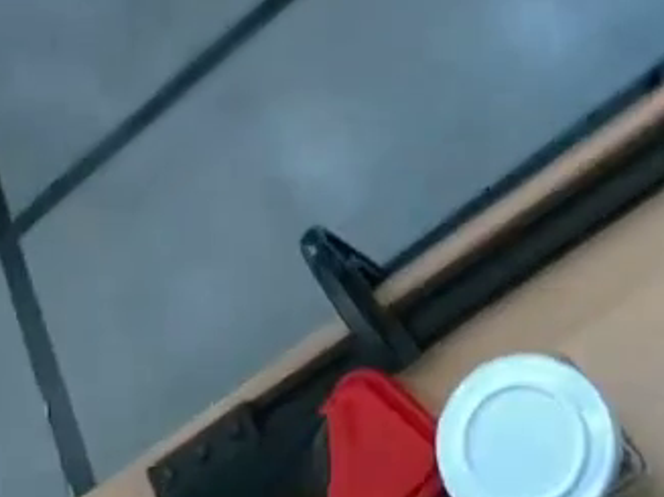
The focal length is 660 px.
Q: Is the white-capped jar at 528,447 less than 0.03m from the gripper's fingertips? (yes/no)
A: No.
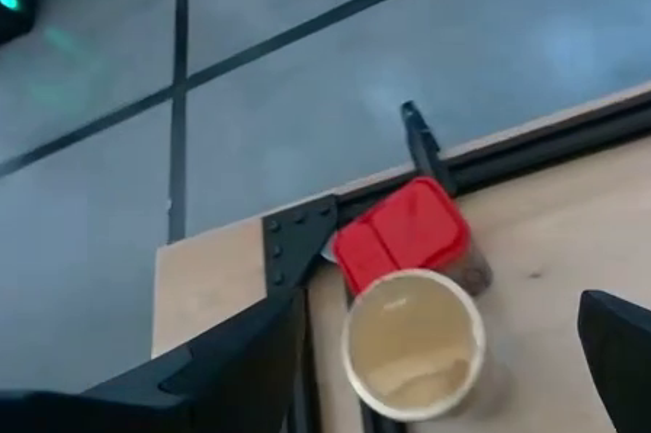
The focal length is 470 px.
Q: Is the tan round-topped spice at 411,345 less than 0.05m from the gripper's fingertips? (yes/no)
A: No.
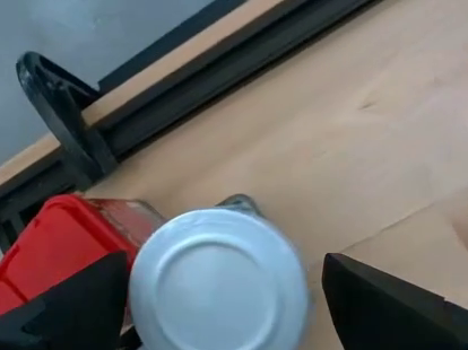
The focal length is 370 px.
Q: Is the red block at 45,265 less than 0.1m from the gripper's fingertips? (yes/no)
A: Yes.
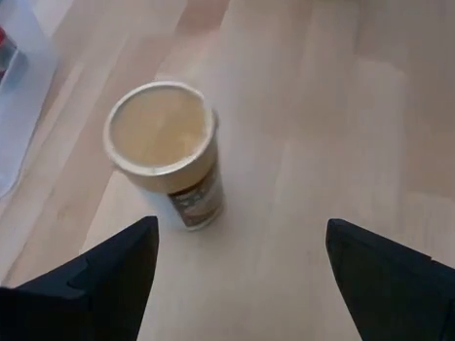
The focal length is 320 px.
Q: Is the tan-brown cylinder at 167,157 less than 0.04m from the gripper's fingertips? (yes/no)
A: No.
